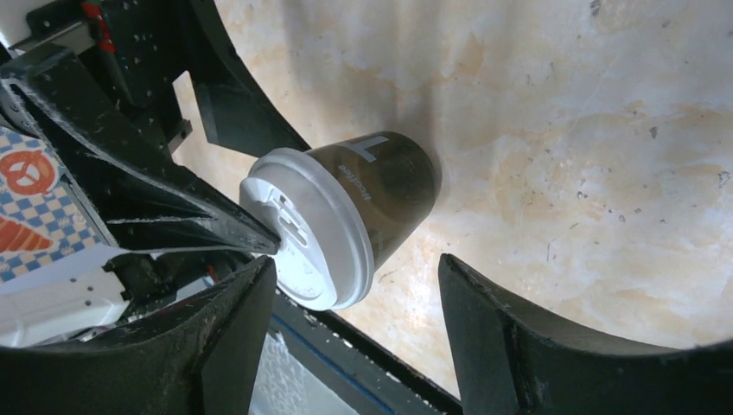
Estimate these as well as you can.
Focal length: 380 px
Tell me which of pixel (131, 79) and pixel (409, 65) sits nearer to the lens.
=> Pixel (131, 79).
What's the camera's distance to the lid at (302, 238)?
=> 172 millimetres.
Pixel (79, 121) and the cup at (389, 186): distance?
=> 131 millimetres.
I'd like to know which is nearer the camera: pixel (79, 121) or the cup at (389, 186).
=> Pixel (79, 121).
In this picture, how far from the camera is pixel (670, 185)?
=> 158 millimetres.
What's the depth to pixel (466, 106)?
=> 205 millimetres.
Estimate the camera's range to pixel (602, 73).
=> 158 millimetres.
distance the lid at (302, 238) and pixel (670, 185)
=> 162 millimetres.
